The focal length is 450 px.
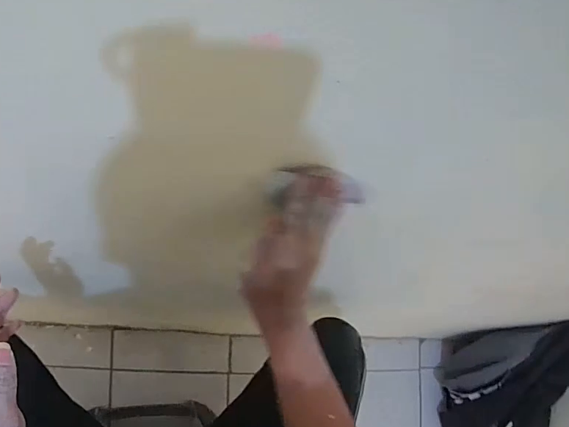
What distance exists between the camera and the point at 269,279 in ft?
1.488

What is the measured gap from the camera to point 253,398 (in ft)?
2.185

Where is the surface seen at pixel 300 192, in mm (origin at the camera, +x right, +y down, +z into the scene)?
(15, -19, 410)

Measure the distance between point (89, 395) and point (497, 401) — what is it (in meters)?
1.098

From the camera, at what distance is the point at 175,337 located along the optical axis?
1.065 m

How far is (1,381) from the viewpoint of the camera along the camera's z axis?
29.5 centimetres

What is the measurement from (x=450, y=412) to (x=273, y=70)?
116.5cm

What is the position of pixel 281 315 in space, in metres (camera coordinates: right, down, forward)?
(-0.002, 0.103, 0.458)

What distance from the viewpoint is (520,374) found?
3.524 ft

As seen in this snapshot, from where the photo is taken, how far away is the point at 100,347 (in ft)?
3.325

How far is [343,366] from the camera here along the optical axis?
741 millimetres

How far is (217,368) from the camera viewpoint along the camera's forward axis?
3.562 feet

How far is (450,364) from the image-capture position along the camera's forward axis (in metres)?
1.223

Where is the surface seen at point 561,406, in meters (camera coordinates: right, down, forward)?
(0.892, 0.503, 1.100)
